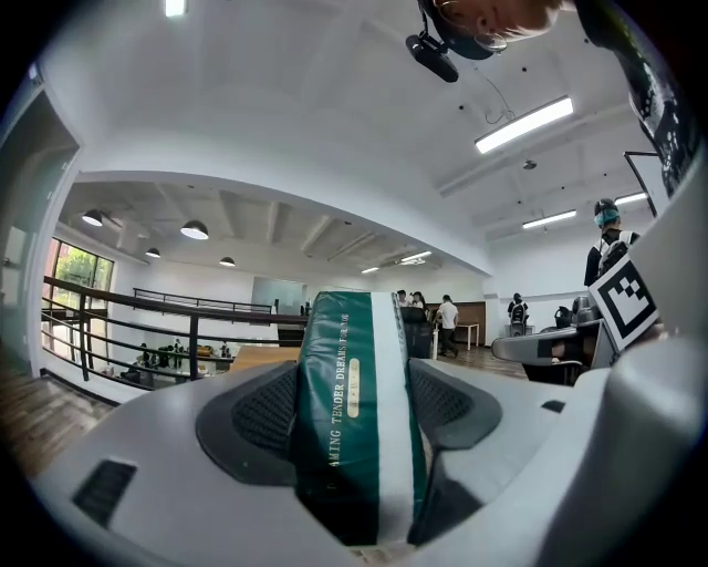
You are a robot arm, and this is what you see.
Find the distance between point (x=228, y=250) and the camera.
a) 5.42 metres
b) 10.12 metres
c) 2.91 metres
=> a)
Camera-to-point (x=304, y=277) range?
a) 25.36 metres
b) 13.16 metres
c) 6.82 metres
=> c)
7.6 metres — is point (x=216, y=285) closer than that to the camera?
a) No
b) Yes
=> b)
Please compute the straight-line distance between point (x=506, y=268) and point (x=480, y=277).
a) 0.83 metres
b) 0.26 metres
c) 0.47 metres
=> a)
